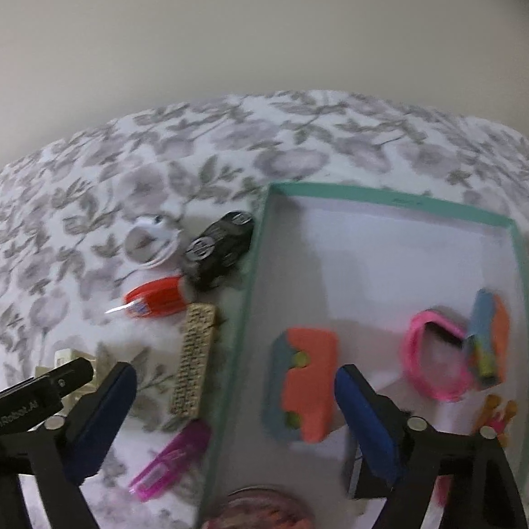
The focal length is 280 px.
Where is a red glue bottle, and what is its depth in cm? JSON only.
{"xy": [157, 301], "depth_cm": 20.1}
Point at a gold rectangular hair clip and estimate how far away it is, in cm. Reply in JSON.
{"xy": [192, 360], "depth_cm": 18.3}
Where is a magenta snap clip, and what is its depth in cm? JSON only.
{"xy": [171, 465], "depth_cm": 15.9}
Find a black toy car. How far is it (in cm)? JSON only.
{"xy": [221, 246], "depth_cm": 20.1}
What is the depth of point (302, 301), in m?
0.19
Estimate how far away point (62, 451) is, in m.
0.06
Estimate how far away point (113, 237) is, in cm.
26.6
